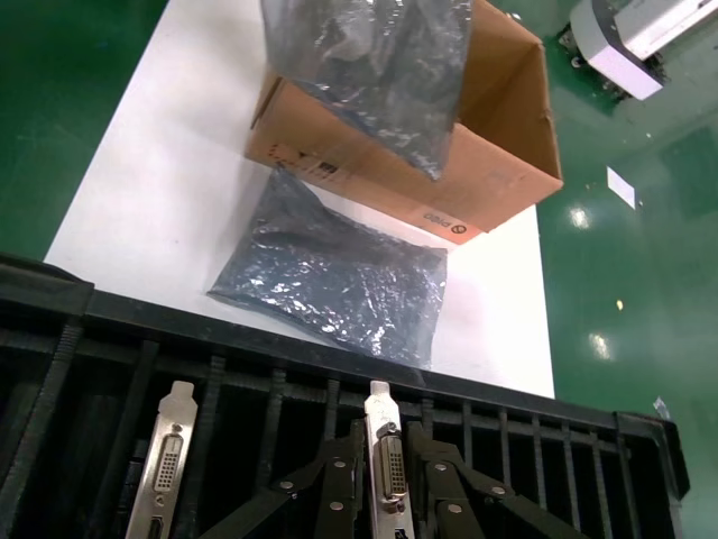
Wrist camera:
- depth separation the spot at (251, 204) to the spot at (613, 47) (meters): 2.1
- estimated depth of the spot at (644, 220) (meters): 2.6
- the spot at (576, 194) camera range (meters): 2.3
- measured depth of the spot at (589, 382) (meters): 1.8
